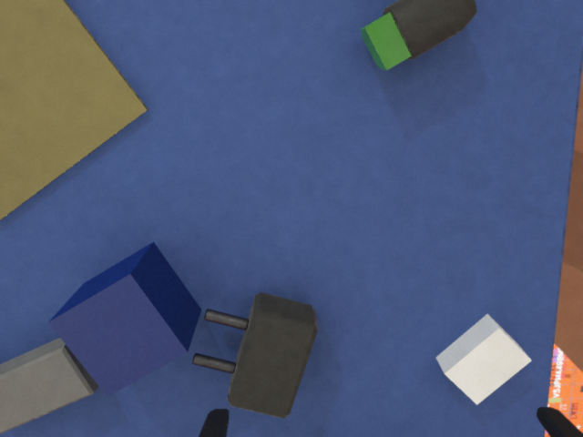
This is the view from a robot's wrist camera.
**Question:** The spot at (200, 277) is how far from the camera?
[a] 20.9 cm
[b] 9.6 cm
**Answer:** a

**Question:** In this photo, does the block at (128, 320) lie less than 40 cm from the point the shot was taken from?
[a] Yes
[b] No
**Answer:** a

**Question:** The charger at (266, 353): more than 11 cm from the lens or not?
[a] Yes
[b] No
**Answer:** a

